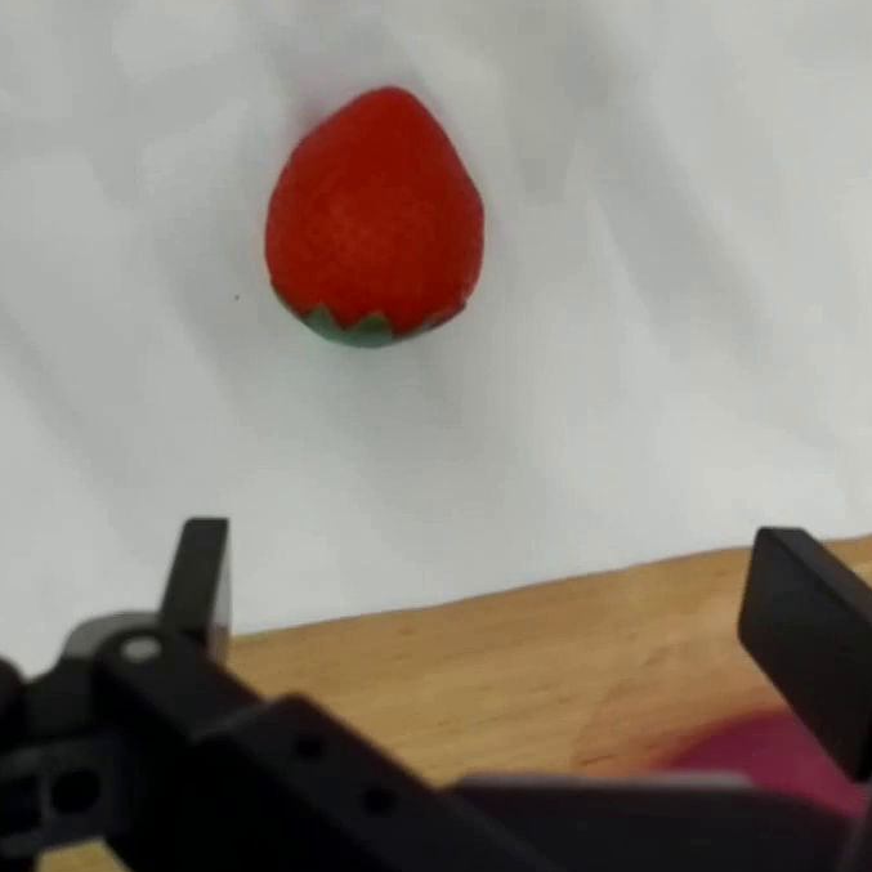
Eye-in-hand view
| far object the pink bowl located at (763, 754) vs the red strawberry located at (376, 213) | the pink bowl |
